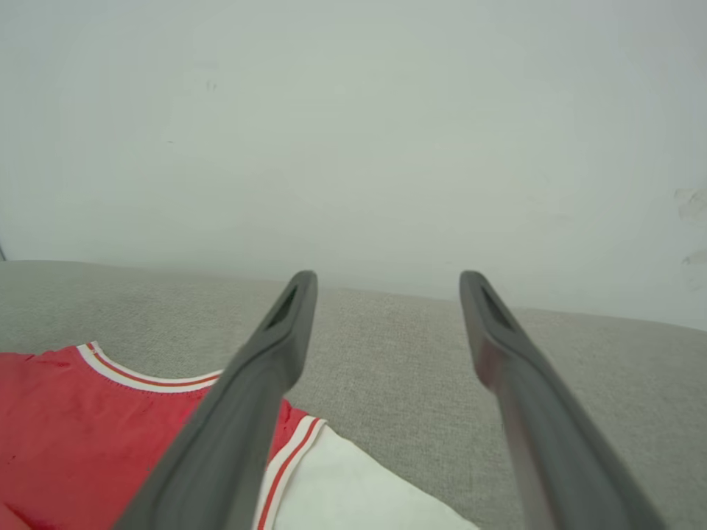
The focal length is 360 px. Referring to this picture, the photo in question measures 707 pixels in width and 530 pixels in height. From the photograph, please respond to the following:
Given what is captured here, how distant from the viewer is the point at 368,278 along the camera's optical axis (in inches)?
25.15

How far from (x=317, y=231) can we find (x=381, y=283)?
0.143 m

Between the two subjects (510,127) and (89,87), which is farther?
(89,87)

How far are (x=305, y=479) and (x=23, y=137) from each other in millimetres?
883

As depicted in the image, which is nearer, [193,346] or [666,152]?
[193,346]

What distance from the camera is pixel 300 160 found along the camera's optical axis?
1.919 feet

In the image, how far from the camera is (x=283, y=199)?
62.1 centimetres

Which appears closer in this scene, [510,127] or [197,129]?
[510,127]

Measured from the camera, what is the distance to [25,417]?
0.871 feet

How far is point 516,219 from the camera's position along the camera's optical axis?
1.736ft

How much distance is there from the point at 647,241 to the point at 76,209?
3.418 feet

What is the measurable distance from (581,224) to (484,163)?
17.2cm

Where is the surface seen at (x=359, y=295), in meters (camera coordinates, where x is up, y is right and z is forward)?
(-0.038, 0.008, 0.450)

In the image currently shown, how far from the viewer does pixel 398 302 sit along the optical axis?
0.427 metres

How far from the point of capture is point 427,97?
0.496m

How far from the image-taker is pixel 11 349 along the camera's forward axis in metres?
0.349

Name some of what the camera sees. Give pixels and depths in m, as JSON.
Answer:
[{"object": "pale wall", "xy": [385, 133], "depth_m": 0.532}]

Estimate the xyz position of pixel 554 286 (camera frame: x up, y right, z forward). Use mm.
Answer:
(-35, 326, 554)
